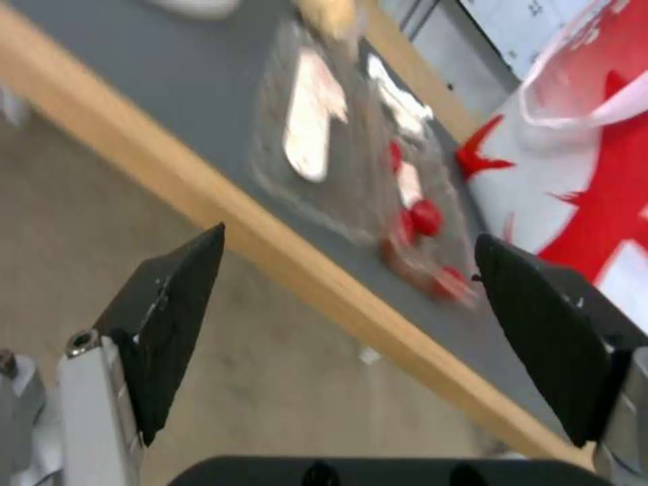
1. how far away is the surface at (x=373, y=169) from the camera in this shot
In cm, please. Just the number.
30
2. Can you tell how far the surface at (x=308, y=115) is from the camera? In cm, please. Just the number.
29
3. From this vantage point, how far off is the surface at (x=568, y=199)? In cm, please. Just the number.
35
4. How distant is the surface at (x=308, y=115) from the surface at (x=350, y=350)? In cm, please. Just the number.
113
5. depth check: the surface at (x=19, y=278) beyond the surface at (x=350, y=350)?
no
